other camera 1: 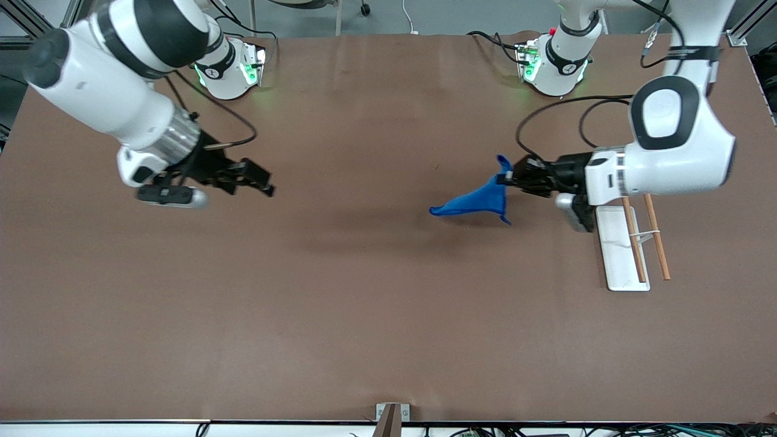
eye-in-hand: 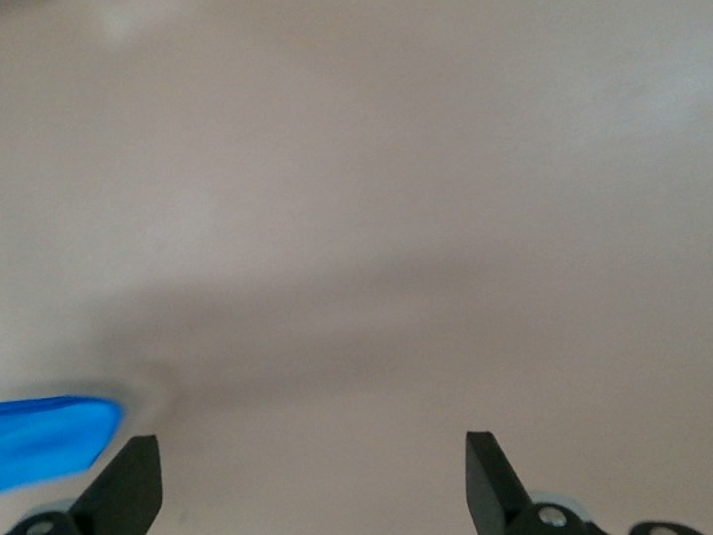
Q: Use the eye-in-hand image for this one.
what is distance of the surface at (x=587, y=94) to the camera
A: roughly 17.4 inches
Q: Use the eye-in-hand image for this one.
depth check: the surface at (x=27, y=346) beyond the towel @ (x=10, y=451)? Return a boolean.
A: true
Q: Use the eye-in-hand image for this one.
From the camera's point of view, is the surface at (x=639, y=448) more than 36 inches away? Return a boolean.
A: false
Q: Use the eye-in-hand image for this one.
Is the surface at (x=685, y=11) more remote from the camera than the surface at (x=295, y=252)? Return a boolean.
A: false
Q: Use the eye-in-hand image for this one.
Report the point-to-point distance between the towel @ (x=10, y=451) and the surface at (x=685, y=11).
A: roughly 30.7 inches
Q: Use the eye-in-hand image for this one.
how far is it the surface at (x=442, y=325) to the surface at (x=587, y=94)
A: roughly 9.6 inches
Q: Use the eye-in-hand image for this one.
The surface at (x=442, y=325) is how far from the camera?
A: roughly 20.1 inches
